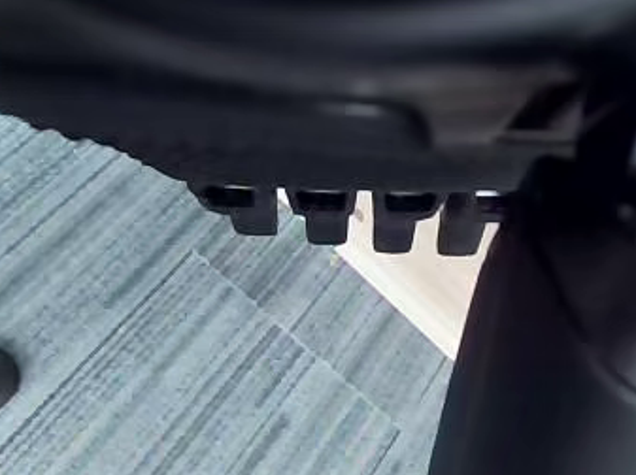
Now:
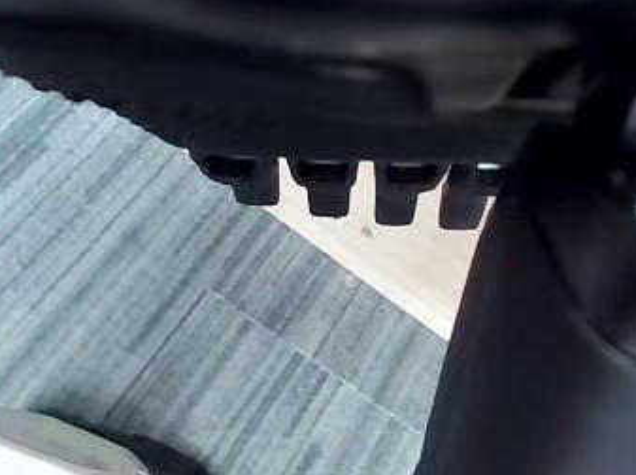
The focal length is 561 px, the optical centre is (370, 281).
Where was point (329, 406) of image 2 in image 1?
[301, 380]
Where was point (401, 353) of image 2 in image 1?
[375, 336]
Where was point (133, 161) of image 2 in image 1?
hidden
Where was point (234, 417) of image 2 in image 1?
[208, 382]
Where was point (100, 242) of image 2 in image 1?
[87, 189]
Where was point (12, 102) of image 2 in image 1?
hidden
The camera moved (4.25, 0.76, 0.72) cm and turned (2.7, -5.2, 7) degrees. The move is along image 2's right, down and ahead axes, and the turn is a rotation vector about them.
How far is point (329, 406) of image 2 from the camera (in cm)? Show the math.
Match in image 1: (301, 380)
Lens distortion: small
Corrected for the turn = (301, 380) rotated by (-2.7, 5.2, -7) degrees = (366, 411)
Parallax in x = 366 − 329 = 37 px
Pixels from centre = 366 − 370 = -4 px
Depth = (focal length × move right − pixels from centre × move ahead) / parallax = (561 × 4.25 − (-4) × 0.72) / 37 = (2384.25 − (-2.88)) / 37 = 2387.13 / 37 = 64.5 cm
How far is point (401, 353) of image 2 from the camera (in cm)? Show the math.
Match in image 1: (375, 336)
Lens distortion: small
Corrected for the turn = (375, 336) rotated by (-2.7, 5.2, -7) degrees = (435, 359)
Parallax in x = 435 − 401 = 34 px
Pixels from centre = 435 − 370 = 65 px
Depth = (focal length × move right − pixels from centre × move ahead) / parallax = (561 × 4.25 − 65 × 0.72) / 34 = (2384.25 − 46.8) / 34 = 2337.45 / 34 = 68.7 cm
